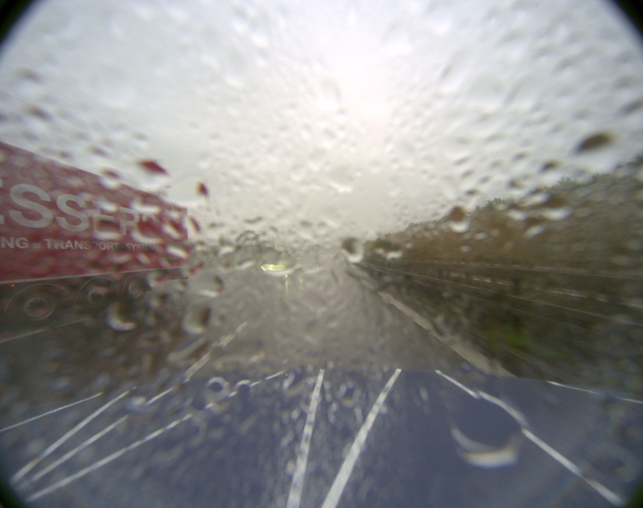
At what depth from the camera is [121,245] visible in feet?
23.8

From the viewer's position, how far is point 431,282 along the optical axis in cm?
957

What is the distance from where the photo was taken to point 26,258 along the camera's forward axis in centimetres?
497

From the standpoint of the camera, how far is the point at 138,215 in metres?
7.93

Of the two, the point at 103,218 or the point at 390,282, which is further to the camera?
the point at 390,282

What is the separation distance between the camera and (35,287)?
5.06m

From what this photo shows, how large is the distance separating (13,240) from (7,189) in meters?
1.06

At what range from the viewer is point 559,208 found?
3847 mm

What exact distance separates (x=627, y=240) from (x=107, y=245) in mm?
11093

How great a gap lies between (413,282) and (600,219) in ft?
15.4

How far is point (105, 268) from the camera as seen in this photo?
6709 mm

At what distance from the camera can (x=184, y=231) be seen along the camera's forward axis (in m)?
10.5

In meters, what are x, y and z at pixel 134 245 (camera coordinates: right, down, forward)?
(-6.45, -0.39, 7.71)

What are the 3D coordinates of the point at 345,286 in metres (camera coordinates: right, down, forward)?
(0.98, 1.29, 9.75)

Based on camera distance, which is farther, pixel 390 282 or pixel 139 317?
pixel 390 282

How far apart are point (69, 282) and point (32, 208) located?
6.05 ft

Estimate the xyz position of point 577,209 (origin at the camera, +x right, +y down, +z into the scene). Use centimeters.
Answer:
(361, -67, 320)

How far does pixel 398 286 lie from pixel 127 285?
9628 mm

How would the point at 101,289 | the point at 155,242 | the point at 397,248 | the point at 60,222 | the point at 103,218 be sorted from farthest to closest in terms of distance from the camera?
the point at 397,248, the point at 155,242, the point at 103,218, the point at 101,289, the point at 60,222

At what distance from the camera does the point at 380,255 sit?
13.5 m

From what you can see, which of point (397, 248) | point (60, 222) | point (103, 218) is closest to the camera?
point (60, 222)

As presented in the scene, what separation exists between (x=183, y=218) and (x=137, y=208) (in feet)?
8.52

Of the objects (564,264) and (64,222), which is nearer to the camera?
(564,264)
